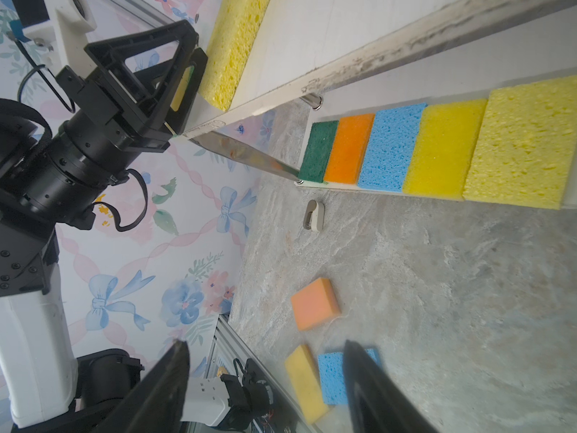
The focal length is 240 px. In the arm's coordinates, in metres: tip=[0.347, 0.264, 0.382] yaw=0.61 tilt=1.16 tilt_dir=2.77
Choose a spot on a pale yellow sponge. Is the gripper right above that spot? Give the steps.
Pale yellow sponge: at (534, 116)
Going straight down, the gripper lands at: (489, 333)
Offset right in the image ≈ 0.109 m
Offset up in the image ≈ 0.196 m
Image right, in the arm's axes = (cos(yaw), sin(yaw)) = (cos(0.61), sin(0.61)) = (0.820, 0.573)
Image up, in the arm's axes = (-sin(yaw), cos(yaw)) = (-0.573, 0.820)
Move = offset right × image right + offset up × image up = 0.109 × (0.820, 0.573) + 0.196 × (-0.573, 0.820) = (-0.023, 0.223) m
Goal = tip + move = (0.347, 0.264) + (-0.023, 0.223) = (0.324, 0.487) m
Distance to move = √((-0.023)² + 0.223²) = 0.224 m
Lined up (within 0.02 m)? 0.224 ≥ 0.02, so no
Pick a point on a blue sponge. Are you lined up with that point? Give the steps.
Blue sponge: at (397, 122)
Going straight down, the gripper lands at: (489, 333)
Offset right in the image ≈ -0.013 m
Offset up in the image ≈ 0.278 m
Image right, in the arm's axes = (cos(yaw), sin(yaw)) = (cos(0.61), sin(0.61)) = (0.820, 0.573)
Image up, in the arm's axes = (-sin(yaw), cos(yaw)) = (-0.573, 0.820)
Move = offset right × image right + offset up × image up = -0.013 × (0.820, 0.573) + 0.278 × (-0.573, 0.820) = (-0.170, 0.221) m
Goal = tip + move = (0.347, 0.264) + (-0.170, 0.221) = (0.177, 0.485) m
Distance to move = √((-0.170)² + 0.221²) = 0.279 m
Lined up (within 0.02 m)? 0.279 ≥ 0.02, so no
